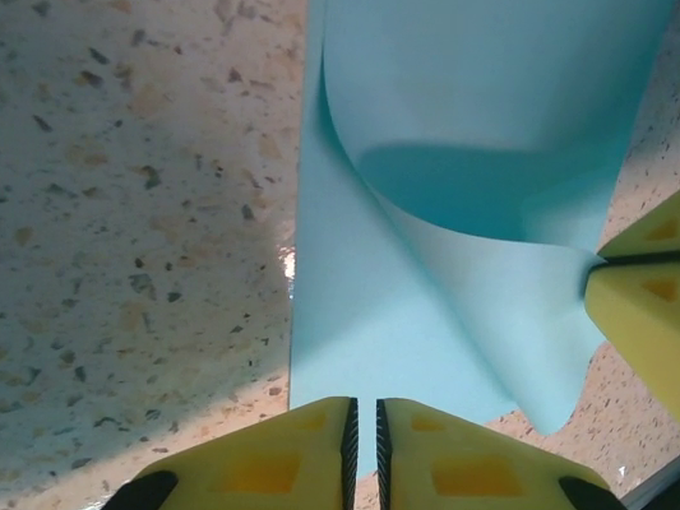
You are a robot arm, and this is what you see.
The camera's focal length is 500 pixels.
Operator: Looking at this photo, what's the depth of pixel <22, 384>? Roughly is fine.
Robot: 3 inches.
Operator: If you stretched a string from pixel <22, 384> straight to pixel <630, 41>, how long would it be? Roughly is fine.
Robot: 6 inches.
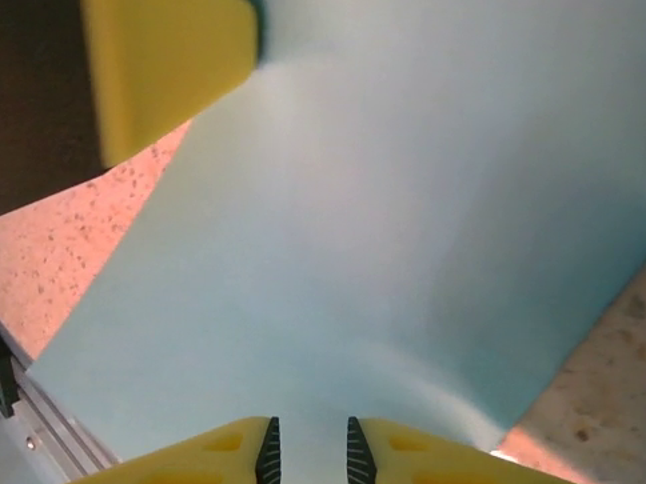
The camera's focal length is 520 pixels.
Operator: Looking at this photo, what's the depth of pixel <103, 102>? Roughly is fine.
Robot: 3 inches.
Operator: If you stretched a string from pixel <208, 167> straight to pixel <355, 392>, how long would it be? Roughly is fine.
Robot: 3 inches.
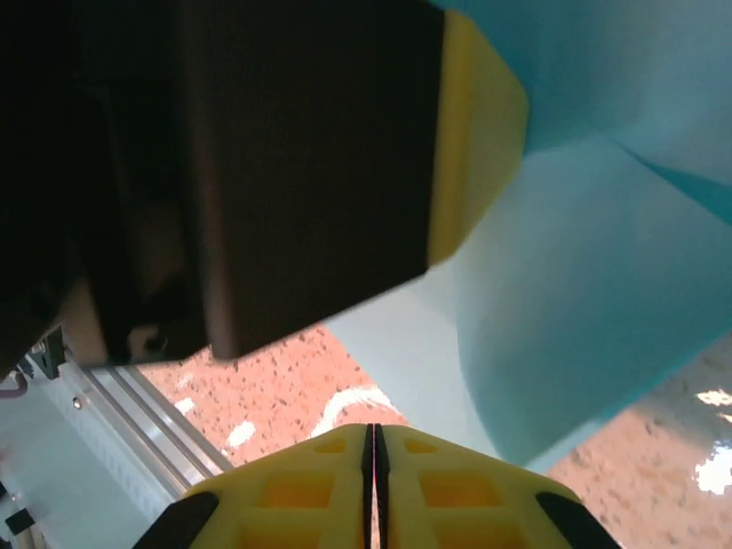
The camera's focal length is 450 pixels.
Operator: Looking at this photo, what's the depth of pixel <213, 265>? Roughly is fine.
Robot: 2 inches.
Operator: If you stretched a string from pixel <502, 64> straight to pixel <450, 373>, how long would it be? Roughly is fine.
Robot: 3 inches.
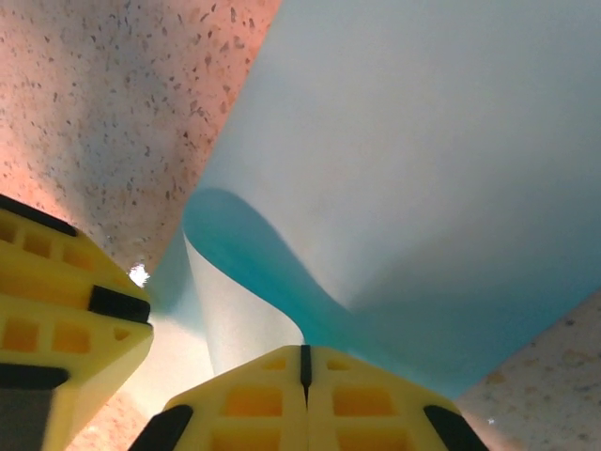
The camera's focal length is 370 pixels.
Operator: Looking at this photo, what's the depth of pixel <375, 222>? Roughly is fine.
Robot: 4 inches.
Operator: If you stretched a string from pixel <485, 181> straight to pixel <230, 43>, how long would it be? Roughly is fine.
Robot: 3 inches.
